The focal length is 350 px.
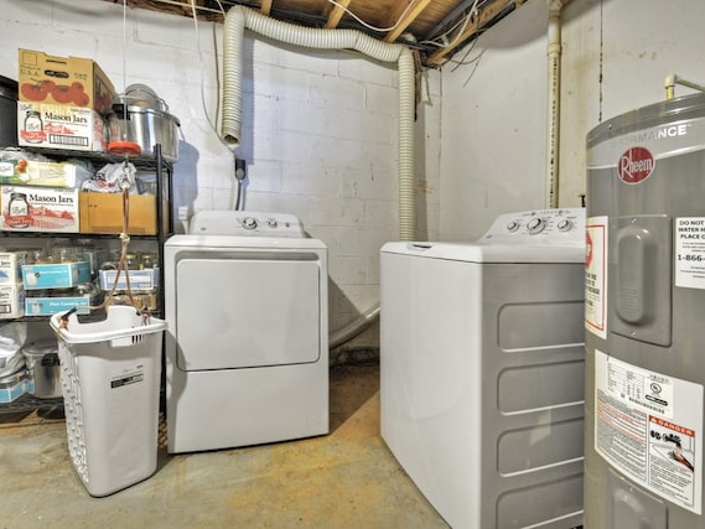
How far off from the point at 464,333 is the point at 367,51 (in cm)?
219

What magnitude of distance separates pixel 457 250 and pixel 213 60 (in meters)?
2.13

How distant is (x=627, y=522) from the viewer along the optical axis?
728 millimetres

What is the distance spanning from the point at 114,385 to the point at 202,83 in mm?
1897

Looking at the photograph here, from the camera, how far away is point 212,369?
1.50m

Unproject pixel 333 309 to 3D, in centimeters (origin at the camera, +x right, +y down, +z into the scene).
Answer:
(-14, 33, 255)

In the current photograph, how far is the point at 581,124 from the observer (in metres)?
1.80

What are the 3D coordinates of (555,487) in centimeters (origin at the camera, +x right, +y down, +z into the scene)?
(65, 72, 114)

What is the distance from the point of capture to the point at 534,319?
3.50 ft

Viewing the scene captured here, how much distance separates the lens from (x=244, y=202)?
2.33 metres

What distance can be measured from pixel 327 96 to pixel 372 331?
69.5 inches

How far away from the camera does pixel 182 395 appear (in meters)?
1.47

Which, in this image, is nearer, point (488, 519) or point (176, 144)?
point (488, 519)

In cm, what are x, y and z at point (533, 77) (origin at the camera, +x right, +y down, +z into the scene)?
(103, -107, 203)

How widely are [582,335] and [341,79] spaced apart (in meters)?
2.24

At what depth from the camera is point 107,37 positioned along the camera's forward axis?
203 centimetres

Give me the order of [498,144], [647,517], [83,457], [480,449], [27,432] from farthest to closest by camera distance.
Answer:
[498,144] > [27,432] > [83,457] > [480,449] > [647,517]

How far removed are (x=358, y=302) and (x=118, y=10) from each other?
2.40m

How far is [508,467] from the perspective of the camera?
1066 mm

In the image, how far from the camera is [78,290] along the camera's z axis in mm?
1670

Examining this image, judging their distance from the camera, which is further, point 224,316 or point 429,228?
point 429,228

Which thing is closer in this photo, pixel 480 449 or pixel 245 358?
pixel 480 449

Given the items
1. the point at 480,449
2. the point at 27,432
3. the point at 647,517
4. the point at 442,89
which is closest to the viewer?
the point at 647,517
